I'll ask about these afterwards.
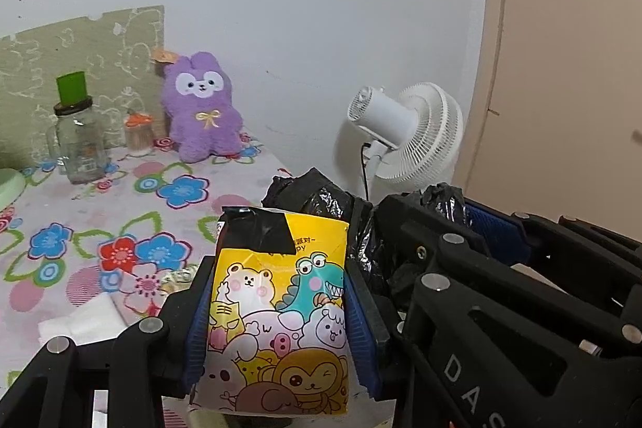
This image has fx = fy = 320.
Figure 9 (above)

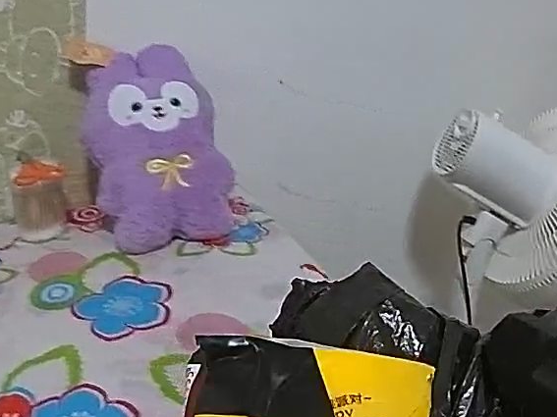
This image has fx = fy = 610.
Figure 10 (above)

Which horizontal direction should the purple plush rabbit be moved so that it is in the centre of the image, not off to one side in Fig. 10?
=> right
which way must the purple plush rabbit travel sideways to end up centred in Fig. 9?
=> right
